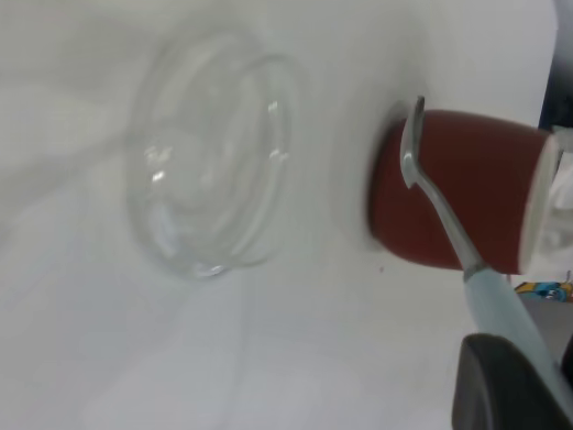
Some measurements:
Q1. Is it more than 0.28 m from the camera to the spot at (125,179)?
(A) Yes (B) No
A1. (B)

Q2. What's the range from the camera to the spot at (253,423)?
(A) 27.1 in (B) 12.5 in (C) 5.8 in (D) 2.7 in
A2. (B)

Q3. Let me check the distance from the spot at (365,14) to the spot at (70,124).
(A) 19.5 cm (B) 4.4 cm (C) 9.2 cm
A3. (A)

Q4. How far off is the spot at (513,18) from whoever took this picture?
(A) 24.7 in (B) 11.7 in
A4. (A)

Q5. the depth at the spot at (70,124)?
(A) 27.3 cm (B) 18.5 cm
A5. (B)

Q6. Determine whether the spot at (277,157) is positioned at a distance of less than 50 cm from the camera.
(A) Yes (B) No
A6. (A)

